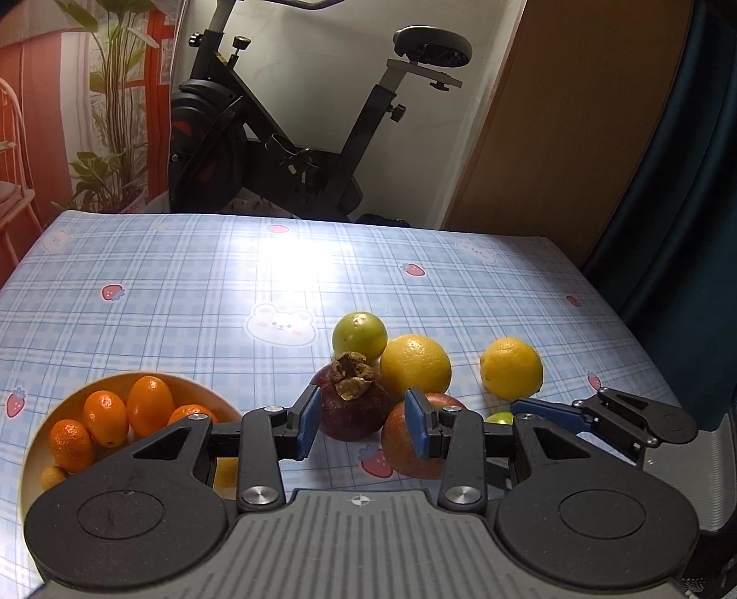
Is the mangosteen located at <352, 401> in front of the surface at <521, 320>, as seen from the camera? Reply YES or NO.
YES

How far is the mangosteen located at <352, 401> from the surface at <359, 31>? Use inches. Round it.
47 inches

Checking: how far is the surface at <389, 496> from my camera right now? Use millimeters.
61 millimeters

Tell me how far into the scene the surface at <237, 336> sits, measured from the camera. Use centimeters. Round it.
29 centimeters

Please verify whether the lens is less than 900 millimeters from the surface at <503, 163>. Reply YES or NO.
YES

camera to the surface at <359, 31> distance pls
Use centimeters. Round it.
88 centimeters

